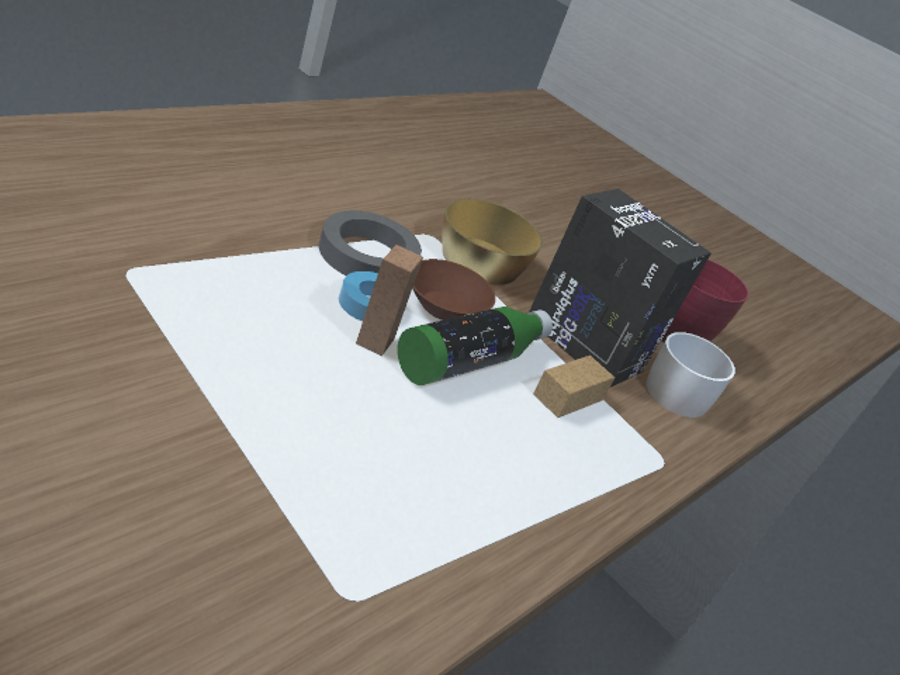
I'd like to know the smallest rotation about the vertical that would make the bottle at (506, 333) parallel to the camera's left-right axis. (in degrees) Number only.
40
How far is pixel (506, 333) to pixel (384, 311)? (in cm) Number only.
12.4
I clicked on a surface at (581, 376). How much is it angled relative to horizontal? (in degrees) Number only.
0
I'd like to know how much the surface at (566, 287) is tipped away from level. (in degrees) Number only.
90
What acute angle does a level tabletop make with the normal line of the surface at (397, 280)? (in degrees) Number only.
0
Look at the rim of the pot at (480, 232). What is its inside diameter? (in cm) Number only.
11.6
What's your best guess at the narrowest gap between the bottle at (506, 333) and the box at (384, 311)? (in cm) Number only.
0.9
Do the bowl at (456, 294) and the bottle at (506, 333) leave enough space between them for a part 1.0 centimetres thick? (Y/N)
N
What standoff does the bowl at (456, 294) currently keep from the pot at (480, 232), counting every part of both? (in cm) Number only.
2.1
